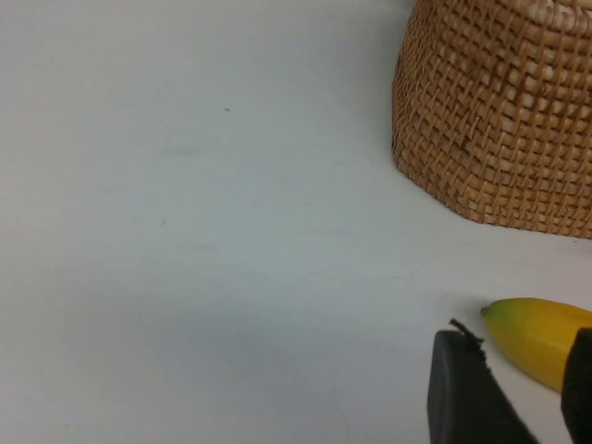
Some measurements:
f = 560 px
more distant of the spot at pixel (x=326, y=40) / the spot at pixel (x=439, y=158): the spot at pixel (x=326, y=40)
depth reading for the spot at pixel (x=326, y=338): 23.8 centimetres
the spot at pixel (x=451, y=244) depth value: 28.9 centimetres
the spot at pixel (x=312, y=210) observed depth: 29.3 centimetres
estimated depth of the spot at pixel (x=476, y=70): 26.4 centimetres
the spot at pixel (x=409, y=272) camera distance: 27.1 centimetres
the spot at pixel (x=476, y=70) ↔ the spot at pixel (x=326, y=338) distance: 14.4 centimetres
